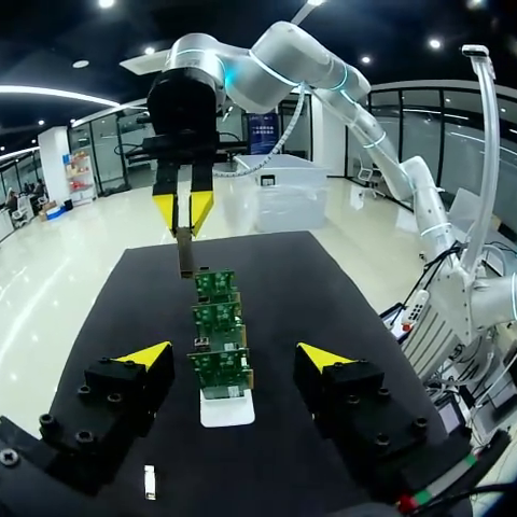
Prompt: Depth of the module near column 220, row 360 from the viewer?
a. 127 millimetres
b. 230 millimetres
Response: b

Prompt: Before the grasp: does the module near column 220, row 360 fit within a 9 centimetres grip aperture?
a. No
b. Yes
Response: b

